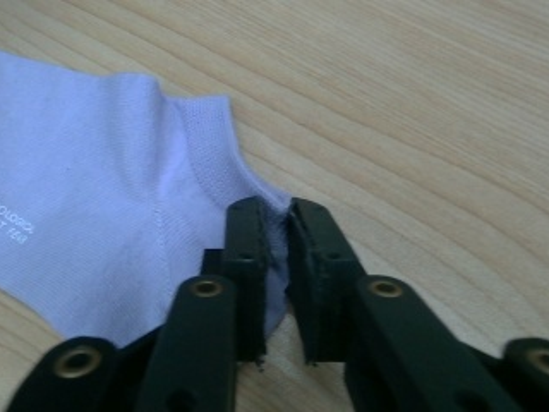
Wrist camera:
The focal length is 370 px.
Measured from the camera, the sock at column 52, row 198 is 9.9 cm away.
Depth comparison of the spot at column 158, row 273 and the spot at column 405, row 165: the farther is the spot at column 405, row 165.
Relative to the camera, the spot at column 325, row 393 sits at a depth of 9.7 cm.
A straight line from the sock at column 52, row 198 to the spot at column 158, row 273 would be 4.0 cm long.
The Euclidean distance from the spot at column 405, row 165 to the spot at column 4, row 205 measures 12.1 cm.
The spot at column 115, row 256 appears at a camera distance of 8.9 cm.
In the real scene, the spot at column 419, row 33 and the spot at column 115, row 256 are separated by 13.7 cm, point to point.
